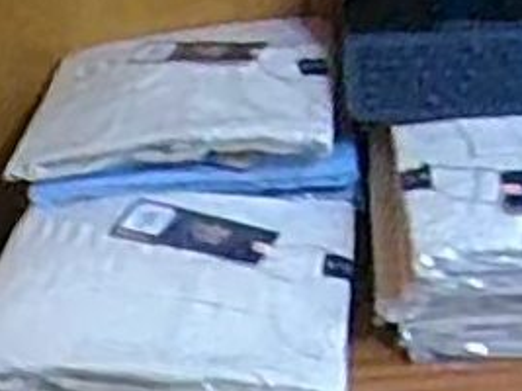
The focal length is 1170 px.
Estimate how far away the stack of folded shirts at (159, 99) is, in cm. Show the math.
Opposite edges: (4, 168), (350, 146)
Actual span ≈ 29.2 cm
Span in the image = √((350 − 4)² + (168 − 146)²) = 347 px
Depth = focal length × actual span ÷ span in the image = 1170 × 29.2 ÷ 347 = 98.5 cm
